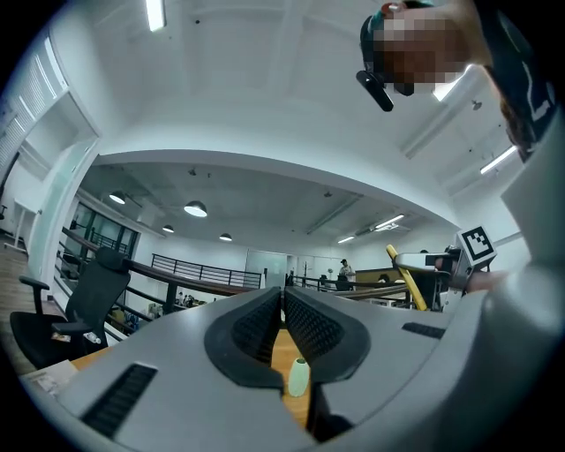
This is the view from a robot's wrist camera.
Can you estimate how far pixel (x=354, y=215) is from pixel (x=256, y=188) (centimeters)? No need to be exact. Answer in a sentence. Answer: A straight line from pixel (x=256, y=188) to pixel (x=354, y=215) would be 355 centimeters long.
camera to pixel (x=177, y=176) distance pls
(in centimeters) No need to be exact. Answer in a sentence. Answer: The distance between the lens and pixel (x=177, y=176) is 311 centimeters.
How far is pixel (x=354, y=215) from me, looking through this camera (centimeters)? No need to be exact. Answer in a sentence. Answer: From the viewpoint of this photo, pixel (x=354, y=215) is 454 centimeters away.
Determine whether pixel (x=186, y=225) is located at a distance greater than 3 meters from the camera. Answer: Yes.
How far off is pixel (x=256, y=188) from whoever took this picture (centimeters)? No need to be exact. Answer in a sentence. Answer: Looking through the camera, pixel (x=256, y=188) is about 373 centimeters away.
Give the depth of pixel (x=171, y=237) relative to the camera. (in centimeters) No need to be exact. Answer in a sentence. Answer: Relative to the camera, pixel (x=171, y=237) sits at a depth of 519 centimeters.
